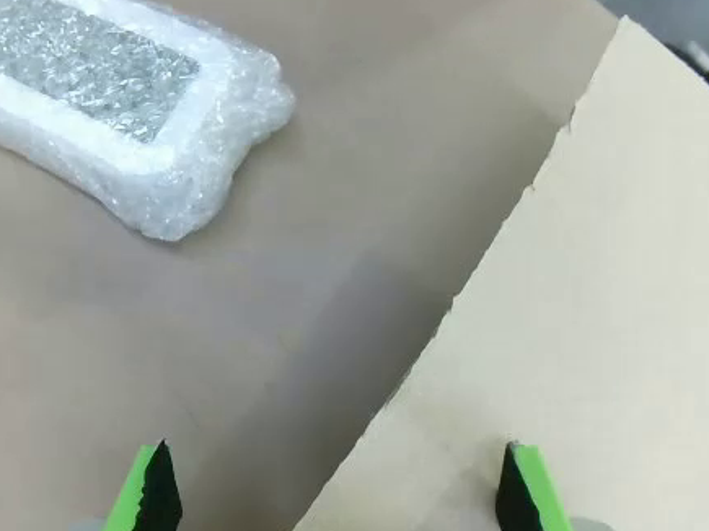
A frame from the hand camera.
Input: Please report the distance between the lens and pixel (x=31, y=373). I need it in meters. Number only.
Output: 0.228
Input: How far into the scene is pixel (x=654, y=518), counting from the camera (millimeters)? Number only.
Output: 150
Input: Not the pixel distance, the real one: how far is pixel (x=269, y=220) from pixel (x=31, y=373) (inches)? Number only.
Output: 5.0
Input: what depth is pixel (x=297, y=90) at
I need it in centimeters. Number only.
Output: 27.8
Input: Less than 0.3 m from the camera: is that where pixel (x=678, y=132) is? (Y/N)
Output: Y
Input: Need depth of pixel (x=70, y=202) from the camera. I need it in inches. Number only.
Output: 9.7
